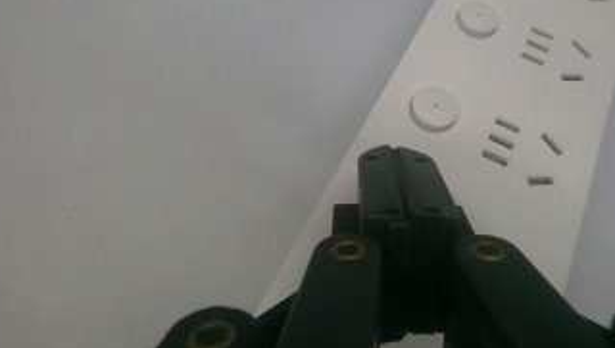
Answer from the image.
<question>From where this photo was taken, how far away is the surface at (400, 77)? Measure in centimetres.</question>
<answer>13.3 centimetres</answer>
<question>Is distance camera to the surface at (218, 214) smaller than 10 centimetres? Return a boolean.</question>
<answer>false</answer>
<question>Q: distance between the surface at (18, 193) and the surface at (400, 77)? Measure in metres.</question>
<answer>0.131 metres</answer>
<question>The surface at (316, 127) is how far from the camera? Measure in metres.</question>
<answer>0.158 metres</answer>
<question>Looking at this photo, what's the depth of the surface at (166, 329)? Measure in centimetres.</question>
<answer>12.9 centimetres</answer>
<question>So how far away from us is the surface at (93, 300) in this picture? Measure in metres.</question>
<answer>0.133 metres</answer>
